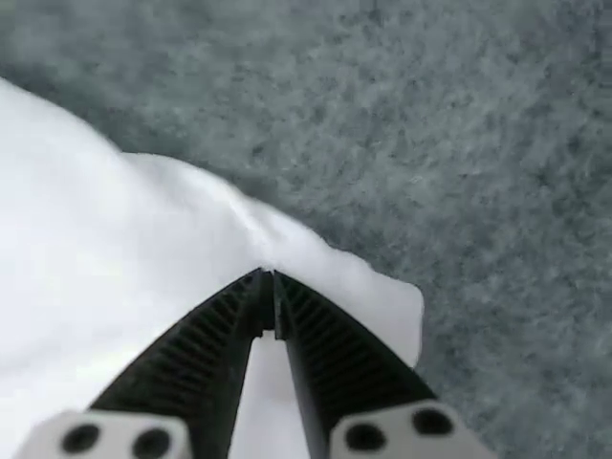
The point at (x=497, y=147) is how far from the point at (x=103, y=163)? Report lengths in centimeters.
10.5 centimeters or so.

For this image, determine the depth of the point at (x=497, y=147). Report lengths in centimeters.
It's 11.9 centimeters away.

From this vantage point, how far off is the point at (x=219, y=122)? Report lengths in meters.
0.113 meters or so.

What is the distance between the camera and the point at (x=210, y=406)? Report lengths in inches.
About 3.2 inches from the camera.

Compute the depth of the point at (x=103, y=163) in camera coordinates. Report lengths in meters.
Roughly 0.111 meters from the viewpoint.

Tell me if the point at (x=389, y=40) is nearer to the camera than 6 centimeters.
No

